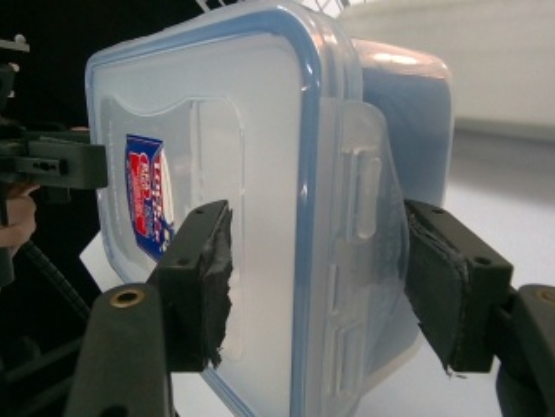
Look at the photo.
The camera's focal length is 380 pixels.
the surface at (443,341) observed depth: 8.1 cm.
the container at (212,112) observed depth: 13.4 cm.
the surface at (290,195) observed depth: 9.2 cm.
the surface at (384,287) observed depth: 10.7 cm.
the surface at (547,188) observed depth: 22.5 cm.
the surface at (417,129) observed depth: 12.0 cm.
